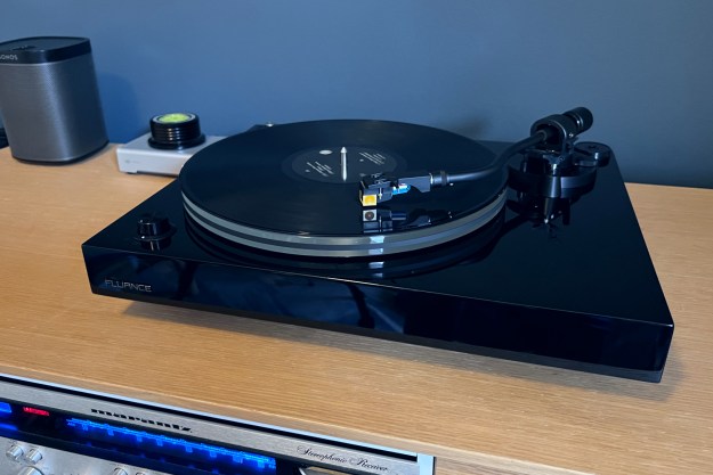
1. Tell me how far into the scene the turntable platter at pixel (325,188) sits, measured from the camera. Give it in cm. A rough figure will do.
85 centimetres
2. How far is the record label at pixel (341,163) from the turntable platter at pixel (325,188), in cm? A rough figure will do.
5 centimetres
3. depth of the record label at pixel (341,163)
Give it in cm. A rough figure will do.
89 centimetres
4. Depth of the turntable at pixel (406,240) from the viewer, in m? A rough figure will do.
0.78 metres
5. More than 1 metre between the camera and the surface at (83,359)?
no
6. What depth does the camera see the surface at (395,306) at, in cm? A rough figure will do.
75 centimetres
